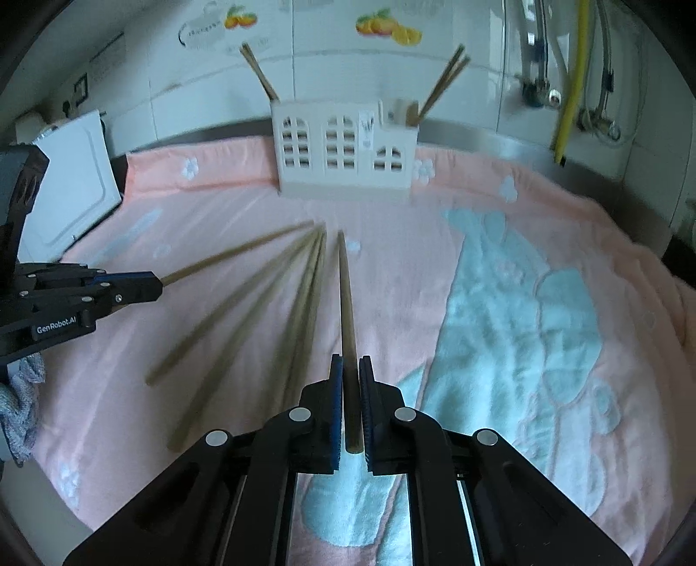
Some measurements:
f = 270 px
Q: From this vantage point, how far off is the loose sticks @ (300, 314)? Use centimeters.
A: 19.8 cm
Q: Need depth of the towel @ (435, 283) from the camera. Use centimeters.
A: 22.7 cm
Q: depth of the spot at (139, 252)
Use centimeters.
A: 27.3 cm
